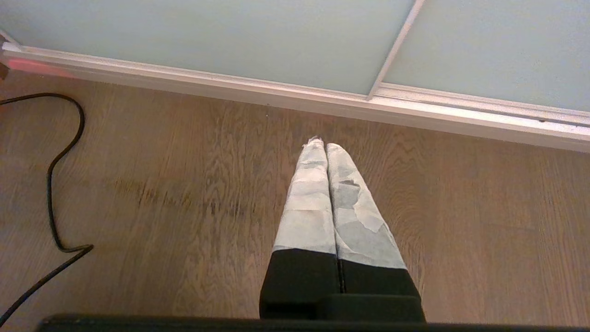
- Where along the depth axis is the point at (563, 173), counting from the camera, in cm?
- 71.8 cm.
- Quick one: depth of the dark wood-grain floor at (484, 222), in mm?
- 676 mm.
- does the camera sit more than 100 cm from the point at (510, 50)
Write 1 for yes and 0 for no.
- 0
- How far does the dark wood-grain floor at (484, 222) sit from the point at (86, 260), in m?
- 0.880 m.
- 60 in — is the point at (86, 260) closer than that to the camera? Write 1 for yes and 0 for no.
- 1
